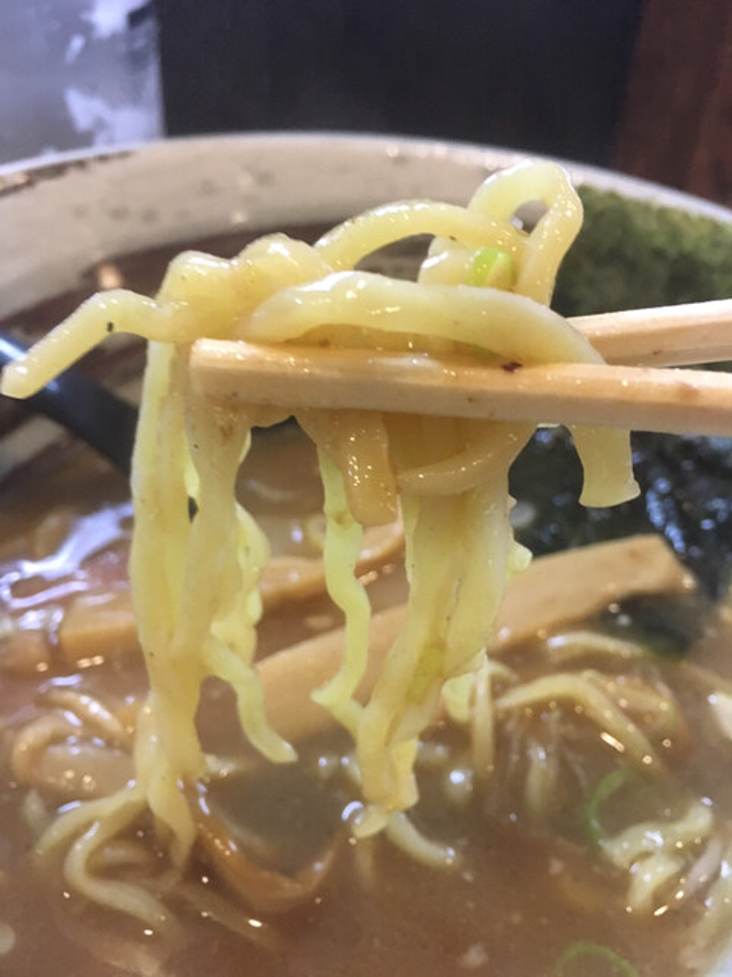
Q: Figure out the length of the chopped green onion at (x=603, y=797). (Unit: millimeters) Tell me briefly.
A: Probably 11 mm.
